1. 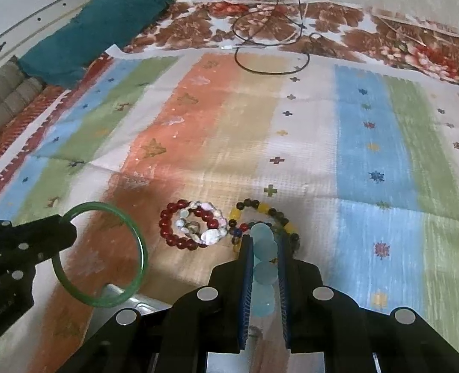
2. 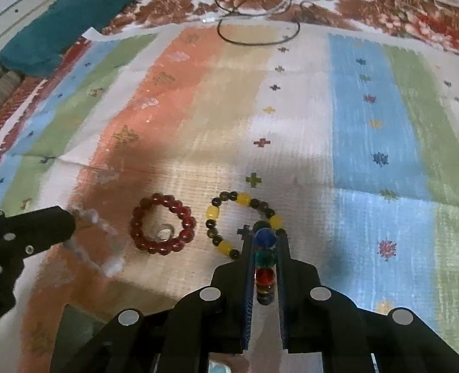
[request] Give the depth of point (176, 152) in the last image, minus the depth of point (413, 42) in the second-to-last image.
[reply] -23.9 centimetres.
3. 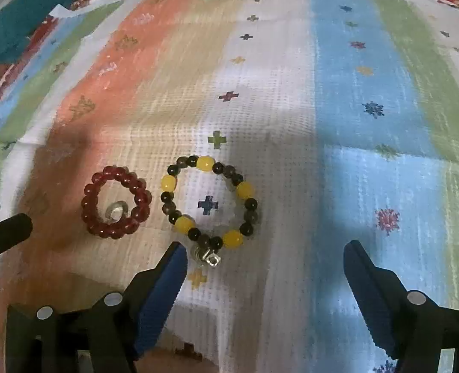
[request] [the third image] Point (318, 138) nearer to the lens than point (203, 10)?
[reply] Yes.
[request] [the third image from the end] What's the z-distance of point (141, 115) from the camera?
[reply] Approximately 46.3 centimetres.
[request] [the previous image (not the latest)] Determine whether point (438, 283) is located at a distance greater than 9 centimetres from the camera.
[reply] Yes.
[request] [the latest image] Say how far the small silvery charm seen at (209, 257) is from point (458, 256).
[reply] Approximately 19.8 centimetres.
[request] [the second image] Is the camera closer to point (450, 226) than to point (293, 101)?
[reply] Yes.
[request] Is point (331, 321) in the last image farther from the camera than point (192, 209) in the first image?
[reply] No.
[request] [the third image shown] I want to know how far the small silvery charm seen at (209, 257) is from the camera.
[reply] Approximately 18.4 centimetres.
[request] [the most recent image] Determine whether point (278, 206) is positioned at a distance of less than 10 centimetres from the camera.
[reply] No.
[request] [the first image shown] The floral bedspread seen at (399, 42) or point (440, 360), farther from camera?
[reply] The floral bedspread seen at (399, 42).
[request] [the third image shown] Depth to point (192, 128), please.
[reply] Approximately 23.3 centimetres.
